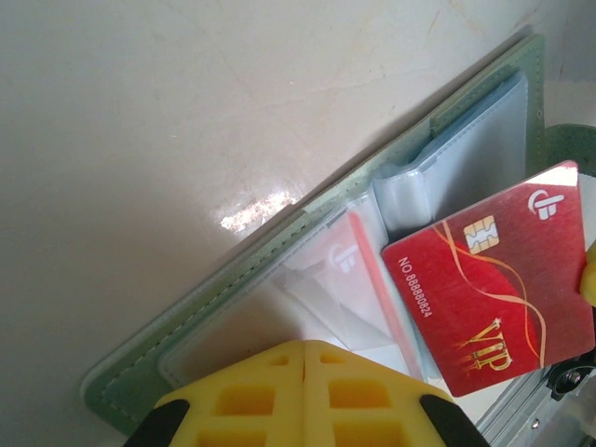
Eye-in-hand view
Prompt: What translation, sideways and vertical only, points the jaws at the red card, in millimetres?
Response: right 54, up 11

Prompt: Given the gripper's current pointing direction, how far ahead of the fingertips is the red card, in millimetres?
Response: 20

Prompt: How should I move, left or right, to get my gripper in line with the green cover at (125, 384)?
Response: left

